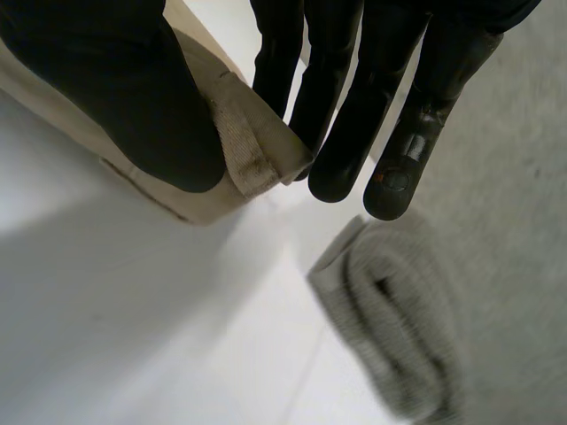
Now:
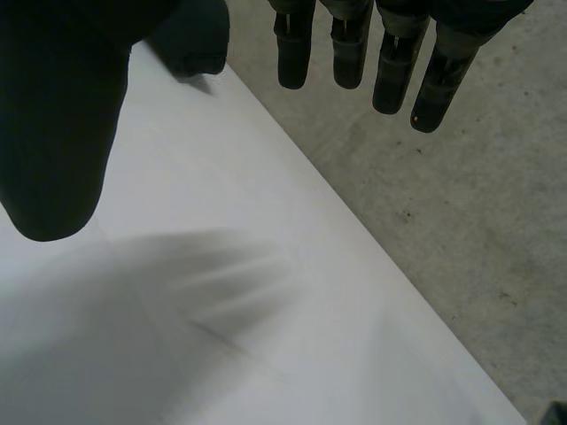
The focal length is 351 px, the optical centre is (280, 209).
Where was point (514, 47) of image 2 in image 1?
out of view
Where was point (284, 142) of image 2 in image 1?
out of view
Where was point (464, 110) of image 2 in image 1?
out of view
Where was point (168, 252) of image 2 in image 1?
out of view
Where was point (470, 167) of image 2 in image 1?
out of view
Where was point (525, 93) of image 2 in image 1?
out of view
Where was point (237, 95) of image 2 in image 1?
out of view
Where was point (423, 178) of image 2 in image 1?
out of view
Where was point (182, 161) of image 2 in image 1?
out of view
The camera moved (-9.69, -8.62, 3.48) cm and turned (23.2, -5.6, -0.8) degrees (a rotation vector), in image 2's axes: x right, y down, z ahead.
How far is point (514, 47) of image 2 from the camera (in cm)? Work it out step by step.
Match in image 1: out of view, so can't triangulate
Depth ≈ 56.5 cm
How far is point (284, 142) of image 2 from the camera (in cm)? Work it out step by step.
Match in image 1: out of view, so can't triangulate
Depth ≈ 68.6 cm
